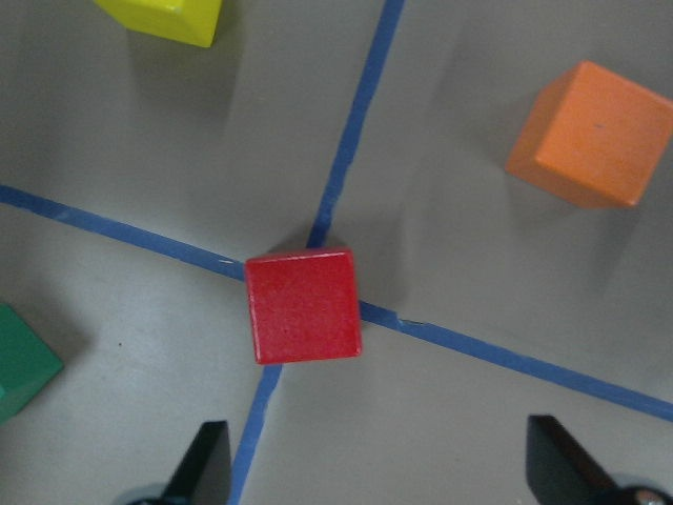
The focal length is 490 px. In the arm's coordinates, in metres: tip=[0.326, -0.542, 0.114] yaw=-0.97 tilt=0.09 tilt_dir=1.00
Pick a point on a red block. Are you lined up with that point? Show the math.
Red block: pixel (303, 305)
Spot straight below the gripper: (368, 355)
Error right in the image ≈ -0.031 m
Error up in the image ≈ 0.033 m
Image right, in the arm's axes = (cos(yaw), sin(yaw)) = (cos(-0.97), sin(-0.97)) = (0.565, -0.825)
Image up, in the arm's axes = (-sin(yaw), cos(yaw)) = (0.825, 0.565)
Move = error right · image right + error up · image up = -0.031 · (0.565, -0.825) + 0.033 · (0.825, 0.565) = (0.010, 0.044) m
Target = tip + move = (0.326, -0.542) + (0.010, 0.044) = (0.336, -0.498) m
Length of the move = √(0.010² + 0.044²) = 0.045 m
Lined up (within 0.02 m)? 0.045 ≥ 0.02, so no
